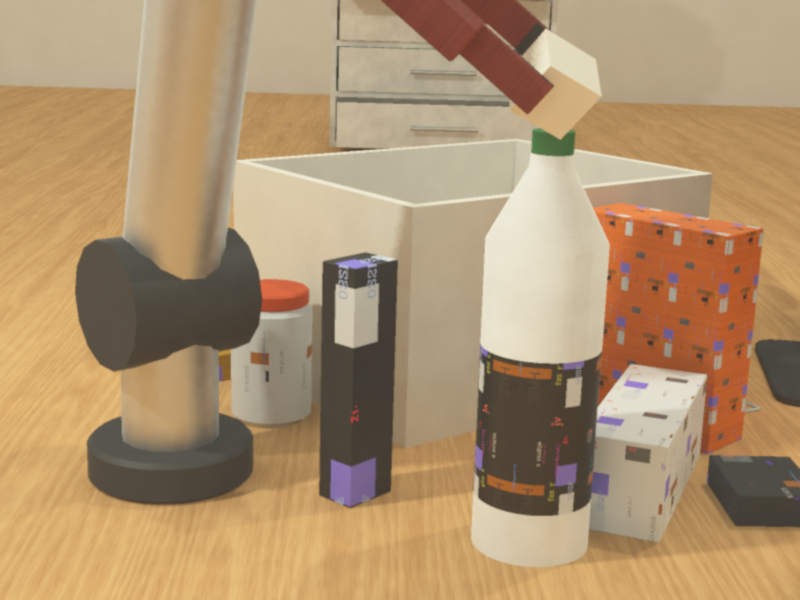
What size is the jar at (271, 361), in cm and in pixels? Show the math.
Physical size ≈ 13.8 cm
Edge pixels: (271, 279), (271, 427)
Size in the image = 427 − 279 = 148 px
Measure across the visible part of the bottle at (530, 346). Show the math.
Physical size ≈ 8.7 cm
Edge pixels: (480, 344), (601, 351)
Size in the image = √((601 − 480)² + (351 − 344)²) = 121 px
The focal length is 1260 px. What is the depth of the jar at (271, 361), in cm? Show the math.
Depth = focal length × physical size / size in the image = 1260 × 13.8 / 148 = 117.5 cm
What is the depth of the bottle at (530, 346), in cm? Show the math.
Depth = focal length × physical size / size in the image = 1260 × 8.7 / 121 = 90.6 cm
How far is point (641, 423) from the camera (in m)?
0.987
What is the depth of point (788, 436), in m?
1.193
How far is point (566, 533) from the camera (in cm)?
91.4
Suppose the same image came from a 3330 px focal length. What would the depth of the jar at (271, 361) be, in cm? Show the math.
Depth = focal length × physical size / size in the image = 3330 × 13.8 / 148 = 310.5 cm
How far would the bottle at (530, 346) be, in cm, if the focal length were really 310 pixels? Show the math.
Depth = focal length × physical size / size in the image = 310 × 8.7 / 121 = 22.3 cm
